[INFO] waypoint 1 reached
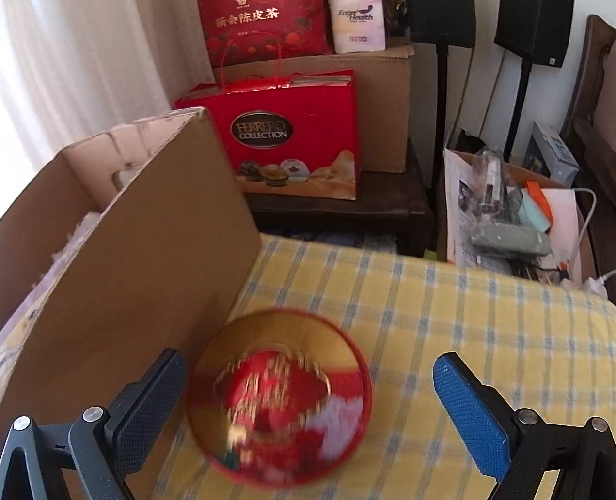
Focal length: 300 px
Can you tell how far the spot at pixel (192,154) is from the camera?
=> about 7 in
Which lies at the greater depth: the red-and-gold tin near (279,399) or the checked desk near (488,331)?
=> the checked desk
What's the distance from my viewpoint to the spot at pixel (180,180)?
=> about 6 in
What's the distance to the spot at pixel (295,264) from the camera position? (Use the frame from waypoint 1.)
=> about 11 in
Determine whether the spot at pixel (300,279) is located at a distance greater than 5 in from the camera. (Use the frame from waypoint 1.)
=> yes
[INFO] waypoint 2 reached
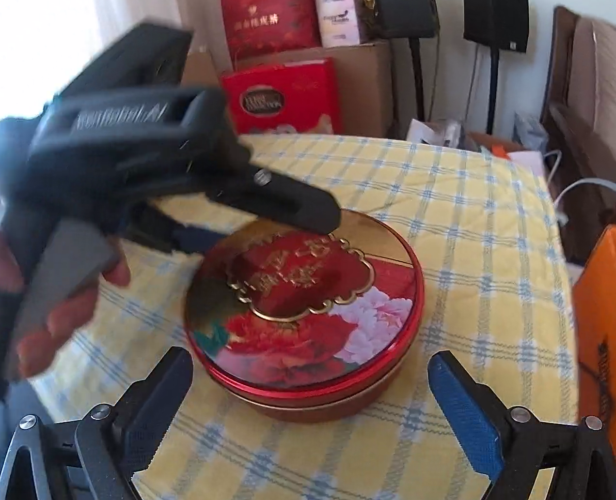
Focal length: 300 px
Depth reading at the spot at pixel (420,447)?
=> about 4 in
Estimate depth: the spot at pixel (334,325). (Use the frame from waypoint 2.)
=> about 4 in
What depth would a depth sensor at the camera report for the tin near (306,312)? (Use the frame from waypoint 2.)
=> about 4 in
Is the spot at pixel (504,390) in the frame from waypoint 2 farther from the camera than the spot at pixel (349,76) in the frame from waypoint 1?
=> no
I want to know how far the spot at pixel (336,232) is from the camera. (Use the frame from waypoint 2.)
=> about 6 in
